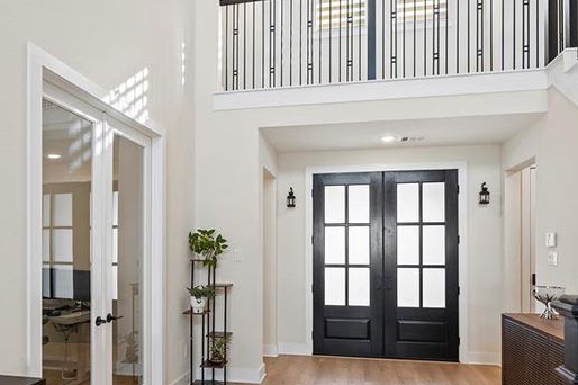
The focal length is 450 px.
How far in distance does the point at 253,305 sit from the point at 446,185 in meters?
2.83

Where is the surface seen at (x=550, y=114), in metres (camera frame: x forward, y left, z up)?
(4.21, -2.27, 0.65)

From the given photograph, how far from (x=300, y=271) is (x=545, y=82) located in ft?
10.6

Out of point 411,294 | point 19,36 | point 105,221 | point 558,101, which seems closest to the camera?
point 19,36

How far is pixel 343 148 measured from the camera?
579 cm

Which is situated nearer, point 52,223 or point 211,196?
point 52,223

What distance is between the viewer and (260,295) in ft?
14.7

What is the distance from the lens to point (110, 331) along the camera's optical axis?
3.00 m

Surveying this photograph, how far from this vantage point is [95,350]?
2784 mm

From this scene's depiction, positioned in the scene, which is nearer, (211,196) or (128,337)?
(128,337)

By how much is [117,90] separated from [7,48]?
1093mm

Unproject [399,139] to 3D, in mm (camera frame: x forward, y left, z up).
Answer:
(5328, -1242, 572)

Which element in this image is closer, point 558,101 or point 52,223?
point 52,223

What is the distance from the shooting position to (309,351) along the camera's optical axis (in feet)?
18.3

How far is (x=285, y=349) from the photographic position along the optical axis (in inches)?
222

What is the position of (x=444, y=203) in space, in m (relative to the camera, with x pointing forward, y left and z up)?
(5.62, -1.88, -0.16)

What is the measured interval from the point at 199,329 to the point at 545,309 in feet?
10.1

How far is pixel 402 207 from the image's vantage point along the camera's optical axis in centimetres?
570

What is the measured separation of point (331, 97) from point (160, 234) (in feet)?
6.99

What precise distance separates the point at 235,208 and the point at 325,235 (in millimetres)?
1610

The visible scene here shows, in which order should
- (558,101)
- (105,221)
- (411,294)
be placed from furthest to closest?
(411,294)
(558,101)
(105,221)

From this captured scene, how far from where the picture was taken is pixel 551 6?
4404 millimetres

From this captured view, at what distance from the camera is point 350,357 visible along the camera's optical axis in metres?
5.49
